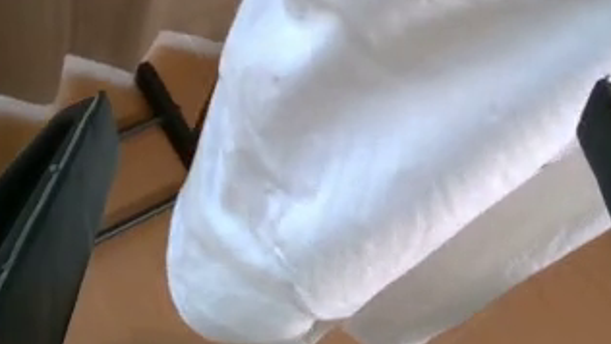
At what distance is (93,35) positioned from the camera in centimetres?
110.5

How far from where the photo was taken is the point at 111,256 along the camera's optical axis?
1147 mm

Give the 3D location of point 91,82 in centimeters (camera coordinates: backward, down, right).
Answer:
(-123.9, -18.2, -42.7)

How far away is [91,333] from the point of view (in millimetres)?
1078

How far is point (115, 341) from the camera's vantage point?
42.78 inches

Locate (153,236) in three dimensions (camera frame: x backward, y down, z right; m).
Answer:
(-1.189, 0.120, -0.287)

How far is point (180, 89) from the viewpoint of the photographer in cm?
130.3

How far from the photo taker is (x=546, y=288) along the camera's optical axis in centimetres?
145.3

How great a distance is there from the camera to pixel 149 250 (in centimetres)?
117.8

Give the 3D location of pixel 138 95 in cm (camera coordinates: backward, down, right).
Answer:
(-126.8, -15.8, -34.2)

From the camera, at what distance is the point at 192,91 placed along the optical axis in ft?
4.302

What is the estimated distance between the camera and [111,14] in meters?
1.050
